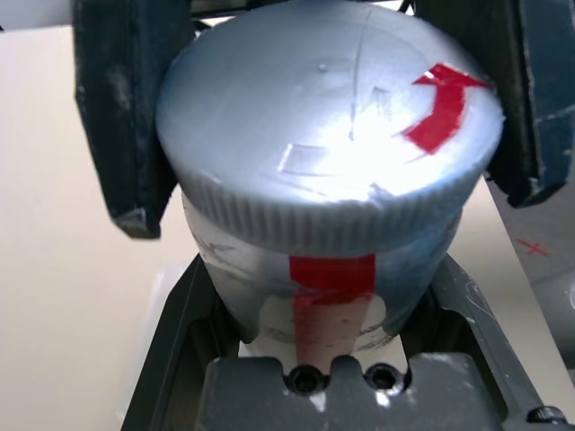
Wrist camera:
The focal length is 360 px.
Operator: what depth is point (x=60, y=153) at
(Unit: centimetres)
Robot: 39.7 centimeters or so.
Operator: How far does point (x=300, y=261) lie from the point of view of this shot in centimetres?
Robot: Close to 5.9 centimeters.
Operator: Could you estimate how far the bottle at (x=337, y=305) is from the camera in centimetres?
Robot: Close to 6.8 centimeters.
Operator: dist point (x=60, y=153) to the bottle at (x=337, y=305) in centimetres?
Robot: 43.3 centimeters
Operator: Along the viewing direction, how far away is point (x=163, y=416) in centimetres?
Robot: It's about 6.4 centimeters away.
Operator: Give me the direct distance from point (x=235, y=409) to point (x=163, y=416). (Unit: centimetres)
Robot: About 1.7 centimeters.
